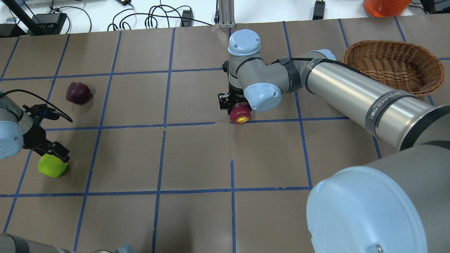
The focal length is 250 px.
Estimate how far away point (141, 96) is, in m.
0.951
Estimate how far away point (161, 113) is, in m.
0.915
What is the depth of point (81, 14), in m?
1.282
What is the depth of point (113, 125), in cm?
90.6
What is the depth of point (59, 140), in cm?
89.1
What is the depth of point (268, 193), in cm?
77.6
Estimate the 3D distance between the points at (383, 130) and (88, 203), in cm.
84.4
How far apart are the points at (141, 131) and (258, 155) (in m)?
0.431
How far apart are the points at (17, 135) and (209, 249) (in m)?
0.559
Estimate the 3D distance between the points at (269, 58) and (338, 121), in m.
0.363
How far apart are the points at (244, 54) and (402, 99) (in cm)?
32.9
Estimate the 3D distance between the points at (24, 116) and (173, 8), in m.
0.854
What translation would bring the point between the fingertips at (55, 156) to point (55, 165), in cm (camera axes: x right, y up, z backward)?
1.8, -2.3, 2.7
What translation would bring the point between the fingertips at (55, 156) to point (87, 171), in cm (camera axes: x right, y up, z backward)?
8.8, -5.3, -2.8
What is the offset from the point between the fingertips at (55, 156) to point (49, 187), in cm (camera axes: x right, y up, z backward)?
-3.4, -10.4, -1.9
